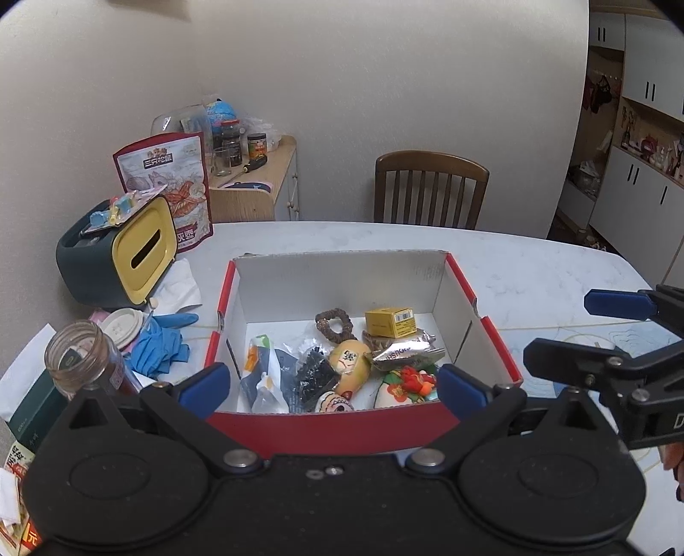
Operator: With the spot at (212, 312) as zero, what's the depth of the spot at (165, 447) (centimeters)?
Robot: -39.7 centimeters.
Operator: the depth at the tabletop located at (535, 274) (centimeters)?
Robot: 54.9 centimeters.
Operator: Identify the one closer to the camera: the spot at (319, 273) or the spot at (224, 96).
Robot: The spot at (319, 273).
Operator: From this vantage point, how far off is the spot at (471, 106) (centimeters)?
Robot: 102.0 centimeters.
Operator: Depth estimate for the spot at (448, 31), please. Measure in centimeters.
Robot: 83.0 centimeters.
